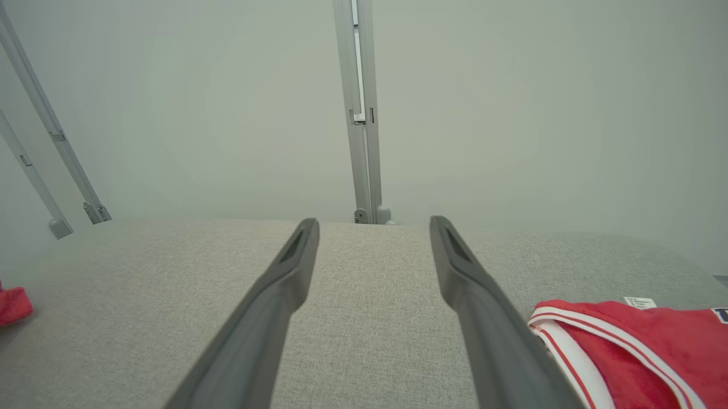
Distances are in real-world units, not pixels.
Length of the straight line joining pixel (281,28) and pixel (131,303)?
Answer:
Approx. 58.6 cm
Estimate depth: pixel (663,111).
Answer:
Approx. 52.7 cm
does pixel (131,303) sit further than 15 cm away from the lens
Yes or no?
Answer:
Yes
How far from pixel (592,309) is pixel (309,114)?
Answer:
Approx. 63.6 cm
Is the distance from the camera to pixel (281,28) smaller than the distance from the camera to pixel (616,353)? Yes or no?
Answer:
No
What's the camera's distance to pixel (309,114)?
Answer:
Approx. 68.3 cm
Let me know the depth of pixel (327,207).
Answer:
Approx. 79.5 cm
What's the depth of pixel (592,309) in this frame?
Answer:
Approx. 23.0 cm
